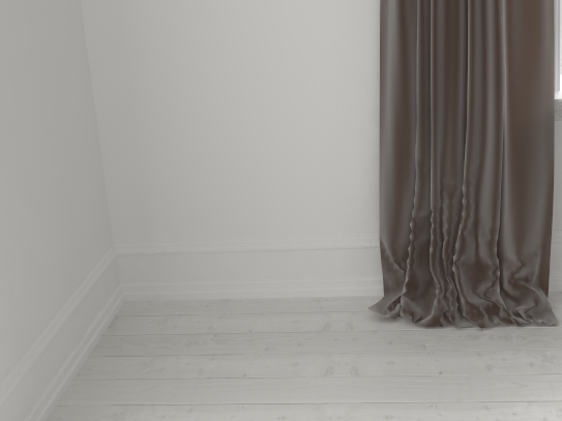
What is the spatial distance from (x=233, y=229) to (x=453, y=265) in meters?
0.76

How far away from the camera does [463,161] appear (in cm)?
291

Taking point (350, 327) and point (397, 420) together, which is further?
point (350, 327)

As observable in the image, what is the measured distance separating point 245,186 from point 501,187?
0.85 m

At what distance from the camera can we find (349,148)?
3.04m

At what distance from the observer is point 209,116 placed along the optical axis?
10.0 feet

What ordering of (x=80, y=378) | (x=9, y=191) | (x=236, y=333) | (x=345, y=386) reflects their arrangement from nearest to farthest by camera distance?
(x=9, y=191)
(x=345, y=386)
(x=80, y=378)
(x=236, y=333)

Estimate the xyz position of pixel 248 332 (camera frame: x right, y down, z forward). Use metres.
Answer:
(-0.10, 0.39, 2.99)

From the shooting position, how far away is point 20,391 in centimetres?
245

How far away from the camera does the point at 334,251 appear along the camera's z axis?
316 cm

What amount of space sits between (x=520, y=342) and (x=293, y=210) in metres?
0.86

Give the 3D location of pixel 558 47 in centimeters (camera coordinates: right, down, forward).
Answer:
(88, -52, 288)

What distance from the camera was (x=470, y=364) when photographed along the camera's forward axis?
2678mm

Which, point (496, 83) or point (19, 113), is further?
point (496, 83)

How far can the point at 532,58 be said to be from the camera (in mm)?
2733

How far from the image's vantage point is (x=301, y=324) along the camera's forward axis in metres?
3.02

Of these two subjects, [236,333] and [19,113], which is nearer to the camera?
[19,113]

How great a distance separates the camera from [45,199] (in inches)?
105

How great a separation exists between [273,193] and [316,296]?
392 mm

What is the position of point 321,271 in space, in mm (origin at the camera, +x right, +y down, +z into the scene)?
(140, 210, 3191)

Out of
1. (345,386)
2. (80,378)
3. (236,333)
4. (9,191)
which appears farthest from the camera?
(236,333)

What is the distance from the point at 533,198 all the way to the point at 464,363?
0.57m

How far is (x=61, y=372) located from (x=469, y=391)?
1.17 m
